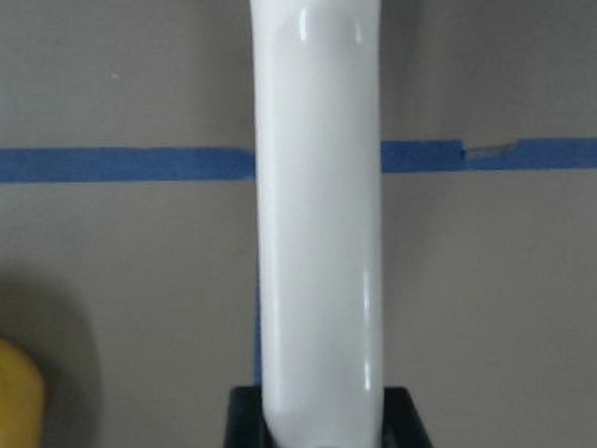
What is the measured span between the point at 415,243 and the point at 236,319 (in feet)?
0.20

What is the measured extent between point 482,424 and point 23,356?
0.518 ft

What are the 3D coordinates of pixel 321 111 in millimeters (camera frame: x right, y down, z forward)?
(4, -19, 120)

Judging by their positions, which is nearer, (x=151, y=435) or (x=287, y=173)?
(x=287, y=173)

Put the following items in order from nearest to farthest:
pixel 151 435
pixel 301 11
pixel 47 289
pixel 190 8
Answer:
pixel 301 11 → pixel 190 8 → pixel 47 289 → pixel 151 435

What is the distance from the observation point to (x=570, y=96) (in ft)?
0.67

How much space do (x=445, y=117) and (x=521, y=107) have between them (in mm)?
23

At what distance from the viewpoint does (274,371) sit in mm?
129

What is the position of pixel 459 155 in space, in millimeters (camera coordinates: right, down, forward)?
(47, -20, 207)

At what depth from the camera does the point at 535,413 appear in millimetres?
260

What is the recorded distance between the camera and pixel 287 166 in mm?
122

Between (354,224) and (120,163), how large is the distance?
0.09m

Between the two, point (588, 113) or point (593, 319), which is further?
point (593, 319)

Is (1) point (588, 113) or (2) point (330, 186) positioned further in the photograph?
(1) point (588, 113)

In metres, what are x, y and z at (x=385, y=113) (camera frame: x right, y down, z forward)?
(0.024, -0.031, 0.197)

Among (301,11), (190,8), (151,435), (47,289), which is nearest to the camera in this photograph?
(301,11)

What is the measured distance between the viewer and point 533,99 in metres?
0.20

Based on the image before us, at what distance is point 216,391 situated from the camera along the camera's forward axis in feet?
0.76

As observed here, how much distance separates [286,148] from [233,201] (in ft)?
0.27

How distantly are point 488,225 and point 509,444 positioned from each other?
9.3 cm

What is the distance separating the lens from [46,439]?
227 millimetres

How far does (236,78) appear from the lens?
185mm

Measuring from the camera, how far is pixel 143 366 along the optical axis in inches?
8.70
